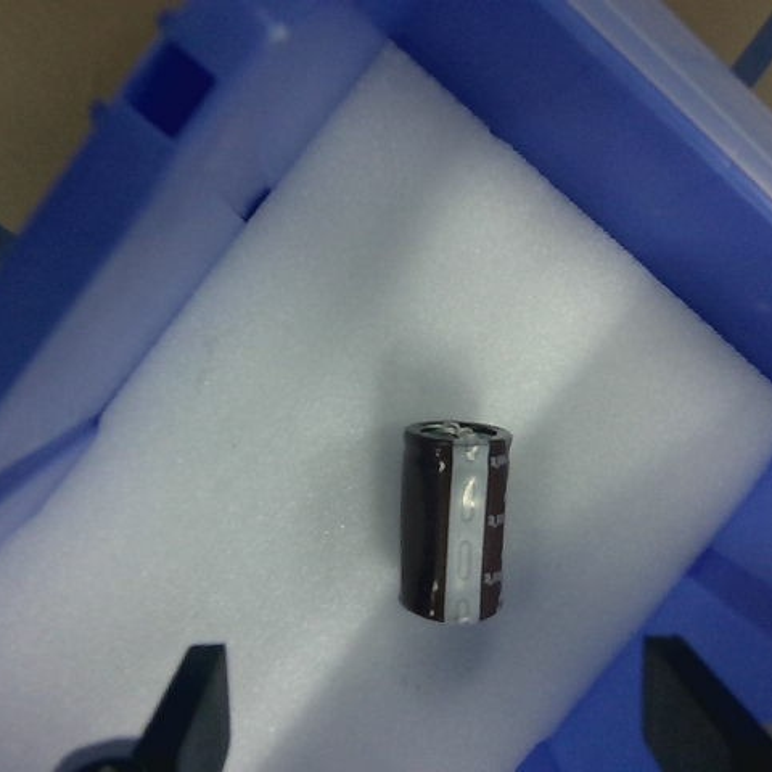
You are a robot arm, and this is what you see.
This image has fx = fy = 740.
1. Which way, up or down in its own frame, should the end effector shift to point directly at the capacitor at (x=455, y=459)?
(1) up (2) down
1
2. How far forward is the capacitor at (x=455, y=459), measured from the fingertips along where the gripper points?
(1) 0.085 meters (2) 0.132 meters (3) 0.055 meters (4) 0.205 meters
3
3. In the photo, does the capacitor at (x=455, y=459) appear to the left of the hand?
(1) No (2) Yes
1
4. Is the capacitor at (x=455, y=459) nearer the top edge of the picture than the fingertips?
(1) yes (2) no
1
